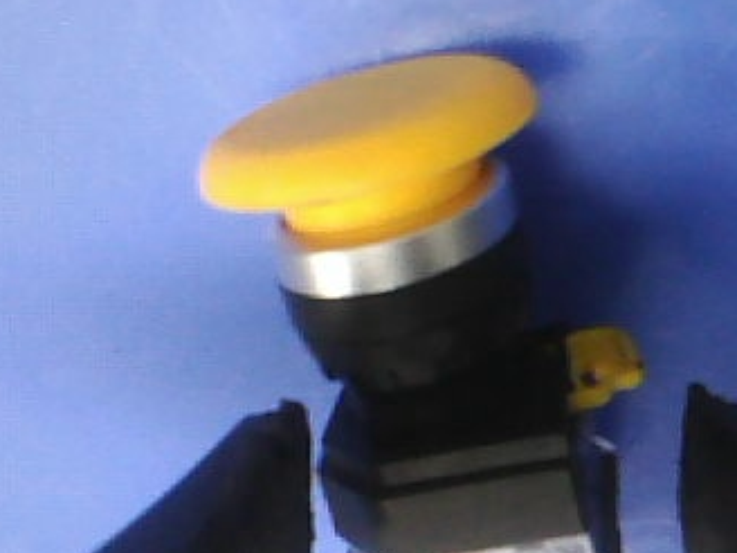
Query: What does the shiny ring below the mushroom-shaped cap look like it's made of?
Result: Silvery metal
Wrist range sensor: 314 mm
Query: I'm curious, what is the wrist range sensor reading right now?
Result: 314 mm
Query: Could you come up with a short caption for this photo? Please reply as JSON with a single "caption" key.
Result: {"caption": "A yellow mushroom-head push button on a blue surface"}
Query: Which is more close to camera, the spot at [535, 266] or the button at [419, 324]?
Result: the button at [419, 324]
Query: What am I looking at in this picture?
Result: A push button with a wide yellow cap, a silvery ring and a black body lies on a blue surface, with dark gripper fingers at the lower edges.
